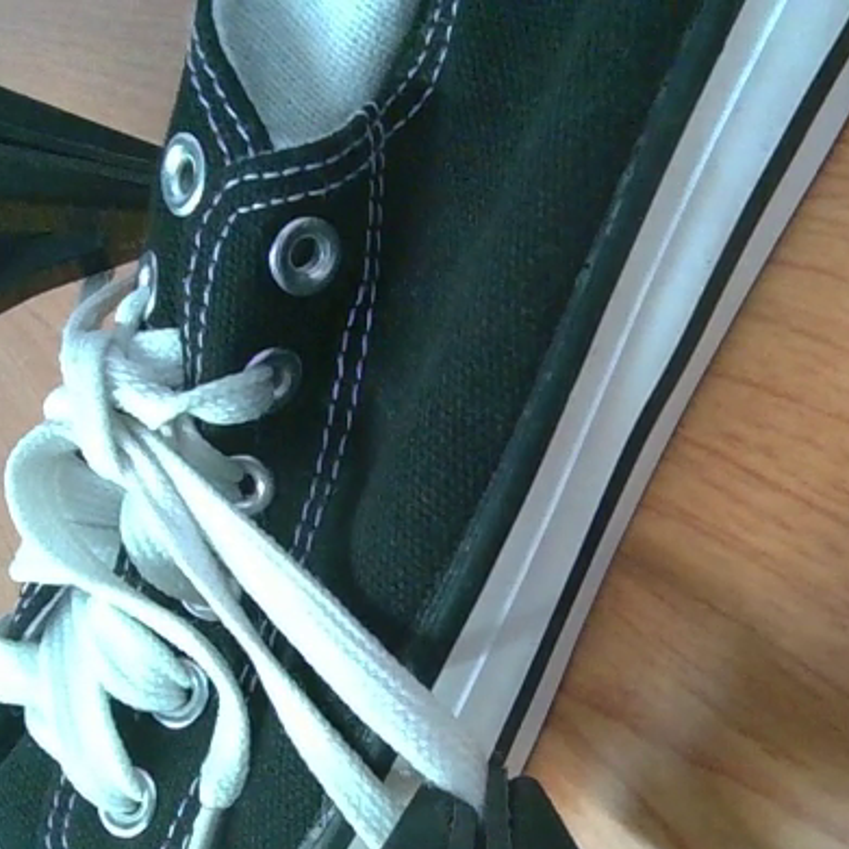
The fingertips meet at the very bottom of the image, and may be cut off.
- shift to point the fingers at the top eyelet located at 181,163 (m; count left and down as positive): 0.038, -0.066
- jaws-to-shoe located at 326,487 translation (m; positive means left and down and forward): 0.020, -0.028, 0.029
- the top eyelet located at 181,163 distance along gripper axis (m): 0.041
